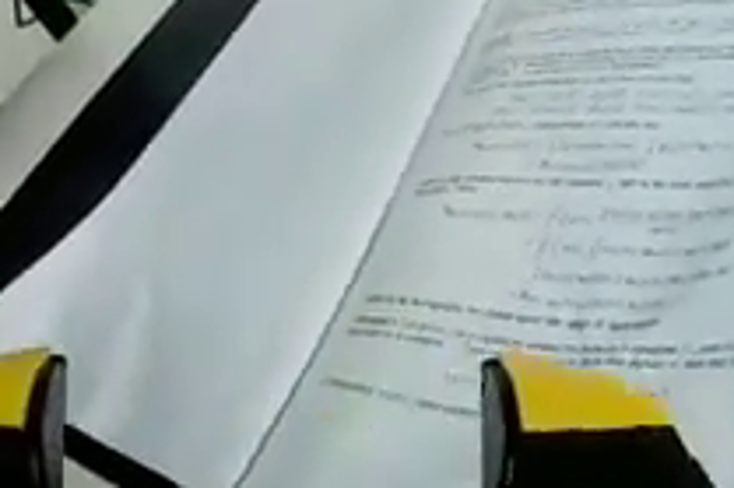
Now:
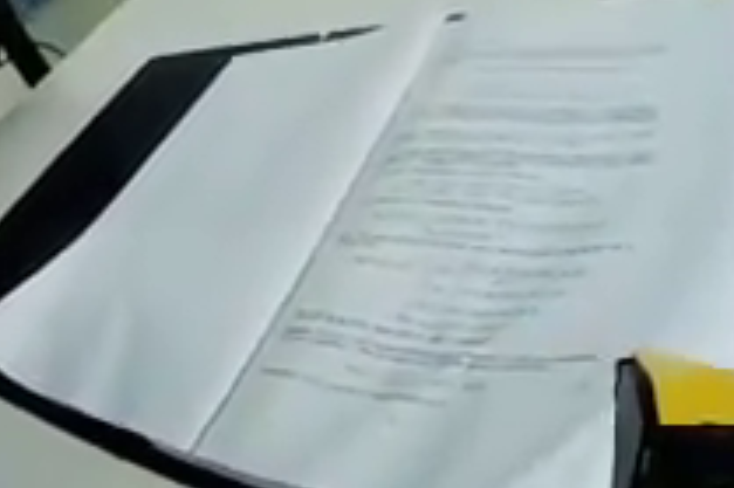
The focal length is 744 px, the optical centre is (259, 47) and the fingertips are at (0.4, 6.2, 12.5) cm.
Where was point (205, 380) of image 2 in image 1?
[248, 396]
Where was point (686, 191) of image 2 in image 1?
out of view
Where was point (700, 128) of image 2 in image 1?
out of view
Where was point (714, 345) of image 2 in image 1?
out of view
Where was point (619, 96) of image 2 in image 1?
out of view
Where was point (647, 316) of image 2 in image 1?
out of view
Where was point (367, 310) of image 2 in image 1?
[470, 287]
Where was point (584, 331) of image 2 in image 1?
out of view
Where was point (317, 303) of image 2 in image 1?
[397, 281]
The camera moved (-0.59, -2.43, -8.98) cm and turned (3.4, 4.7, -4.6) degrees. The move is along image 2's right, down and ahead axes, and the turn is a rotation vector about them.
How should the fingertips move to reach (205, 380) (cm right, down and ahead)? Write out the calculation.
Match in image 1: (248, 396)
Lens distortion: too large to triangulate
Depth ~ 28.6 cm
Right of the camera ~ -2.3 cm
Down from the camera ~ 13.8 cm
Offset = (right, down, depth) - fingertips = (-2.3, 13.8, 28.6) - (0.4, 6.2, 12.5) = (-2.7, 7.6, 16.1) cm
Between the fingers? no
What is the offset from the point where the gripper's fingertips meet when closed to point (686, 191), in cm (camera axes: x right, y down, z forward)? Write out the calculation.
Match in image 1: out of view, so can't triangulate
Depth ~ 24.9 cm
Right of the camera ~ 16.4 cm
Down from the camera ~ 5.6 cm
Offset = (right, down, depth) - fingertips = (16.4, 5.6, 24.9) - (0.4, 6.2, 12.5) = (16.0, -0.6, 12.4) cm
Between the fingers? no
